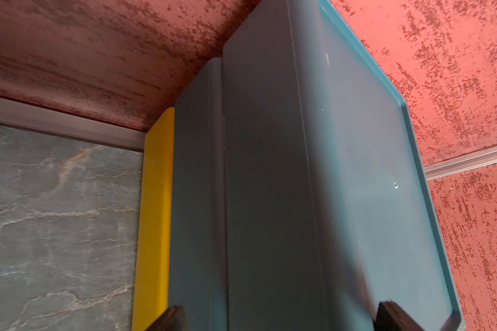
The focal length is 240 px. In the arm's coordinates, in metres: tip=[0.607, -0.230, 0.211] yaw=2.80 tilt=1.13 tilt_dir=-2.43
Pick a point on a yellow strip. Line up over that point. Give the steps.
Yellow strip: pixel (152, 267)
Spot straight below the gripper: (281, 314)
Gap right in the image ≈ -0.004 m
Gap up in the image ≈ 0.027 m
Image right, in the arm's axes = (cos(yaw), sin(yaw)) = (cos(2.80), sin(2.80)) = (-0.942, 0.335)
Image up, in the arm's axes = (-sin(yaw), cos(yaw)) = (-0.335, -0.942)
Move = gap right × image right + gap up × image up = -0.004 × (-0.942, 0.335) + 0.027 × (-0.335, -0.942) = (-0.005, -0.027) m
New position = tip + move = (0.607, -0.230) + (-0.005, -0.027) = (0.602, -0.257) m
Length of the move = √((-0.005)² + (-0.027)²) = 0.027 m
Lined up to begin with (within 0.02 m)? 0.027 ≥ 0.02, so no
